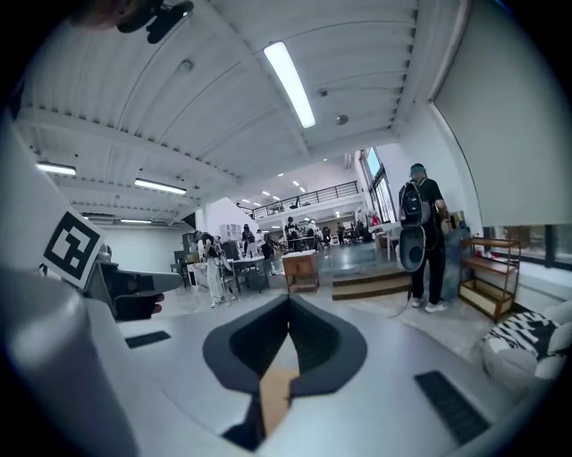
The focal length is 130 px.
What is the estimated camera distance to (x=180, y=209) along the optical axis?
4.296 metres

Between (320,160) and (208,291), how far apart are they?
14.164 feet

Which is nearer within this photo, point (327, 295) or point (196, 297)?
point (327, 295)

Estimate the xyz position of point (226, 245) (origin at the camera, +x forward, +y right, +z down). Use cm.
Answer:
(389.0, -191.6, 49.5)

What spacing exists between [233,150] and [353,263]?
3413 millimetres

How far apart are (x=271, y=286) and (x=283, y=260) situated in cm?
97.9

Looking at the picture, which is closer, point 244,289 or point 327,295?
point 327,295

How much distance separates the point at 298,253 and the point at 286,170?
183.8 centimetres

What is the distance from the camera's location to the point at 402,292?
1549mm

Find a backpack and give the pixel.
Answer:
[419, 215]

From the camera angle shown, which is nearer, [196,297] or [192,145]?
[192,145]

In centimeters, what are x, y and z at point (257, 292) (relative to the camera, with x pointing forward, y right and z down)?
(288.8, -72.2, 143.1)

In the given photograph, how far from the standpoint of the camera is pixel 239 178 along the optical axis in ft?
10.853

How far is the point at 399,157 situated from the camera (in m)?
2.204

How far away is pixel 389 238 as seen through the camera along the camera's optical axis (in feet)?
8.019

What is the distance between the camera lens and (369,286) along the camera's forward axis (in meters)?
1.905

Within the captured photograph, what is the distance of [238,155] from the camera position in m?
2.434

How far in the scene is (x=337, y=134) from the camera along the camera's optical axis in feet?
7.368
